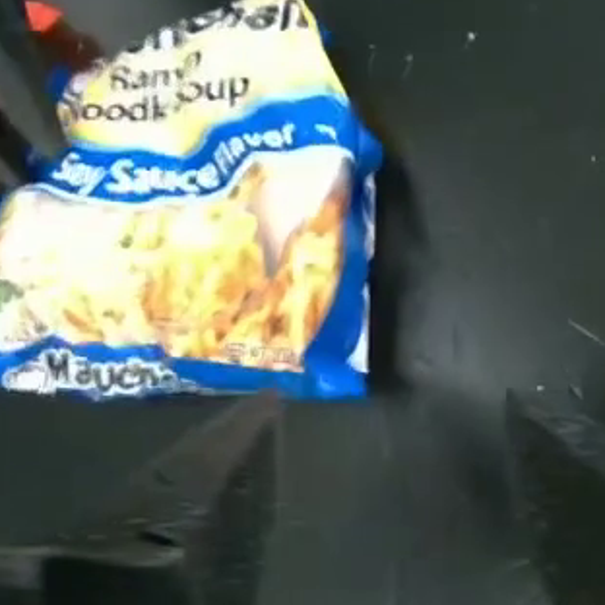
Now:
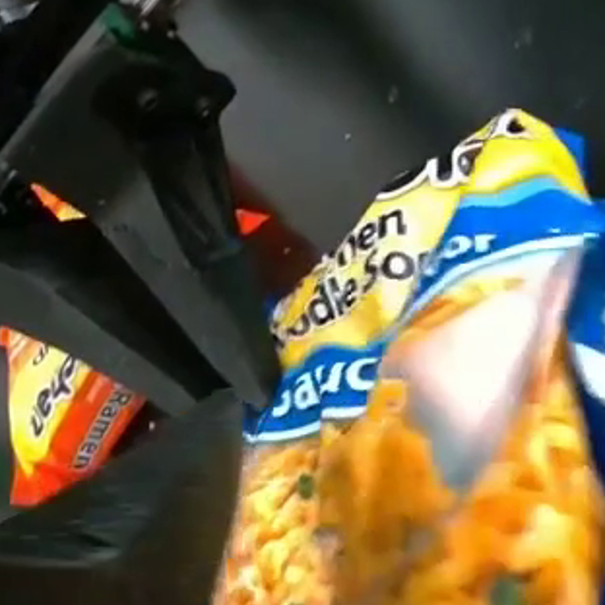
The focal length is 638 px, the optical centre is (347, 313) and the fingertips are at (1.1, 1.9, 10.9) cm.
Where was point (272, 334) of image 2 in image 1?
[64, 100]
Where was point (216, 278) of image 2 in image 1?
[11, 44]
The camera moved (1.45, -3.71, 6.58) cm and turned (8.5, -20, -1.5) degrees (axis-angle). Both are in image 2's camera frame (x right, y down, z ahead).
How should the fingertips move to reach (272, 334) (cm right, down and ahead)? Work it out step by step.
Same point in image 1: (64, 100)
Lens distortion: small
Without the rotation = (64, 100) rotated by (-8.5, 20, 1.5) degrees = (313, 211)
Disparity in y = 211 - 334 = -123 px
Pixels from centre = 211 - 313 = -102 px
Depth = (focal length × move down - pixels from centre × move ahead) / disparity = (638 × (-3.71) - (-102) × 6.58) / (-123) = (-2366.98 - (-671.16)) / (-123) = -1695.82 / (-123) = 13.8 cm
Right of the camera = (x - centre x) × depth / focal length = (272 - 347) × 13.8 / 638 = -1.6 cm
Down from the camera = (y - centre y) × depth / focal length = (334 - 313) × 13.8 / 638 = 0.5 cm
Offset = (right, down, depth) - fingertips = (-1.6, 0.5, 13.8) - (1.1, 1.9, 10.9) = (-2.7, -1.4, 2.9) cm
Would the fingertips close on that exact spot? no
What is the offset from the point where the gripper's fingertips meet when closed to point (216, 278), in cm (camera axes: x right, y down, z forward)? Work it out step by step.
Same point in image 1: (11, 44)
Lens distortion: small
Without the rotation = (11, 44) rotated by (-8.5, 20, 1.5) degrees = (274, 167)
Disparity in y = 167 - 278 = -111 px
Pixels from centre = 167 - 313 = -146 px
Depth = (focal length × move down - pixels from centre × move ahead) / disparity = (638 × (-3.71) - (-146) × 6.58) / (-111) = (-2366.98 - (-960.68)) / (-111) = -1406.3 / (-111) = 12.7 cm
Right of the camera = (x - centre x) × depth / focal length = (216 - 347) × 12.7 / 638 = -2.6 cm
Down from the camera = (y - centre y) × depth / focal length = (278 - 313) × 12.7 / 638 = -0.7 cm
Offset = (right, down, depth) - fingertips = (-2.6, -0.7, 12.7) - (1.1, 1.9, 10.9) = (-3.7, -2.6, 1.8) cm
Would the fingertips close on that exact spot? no
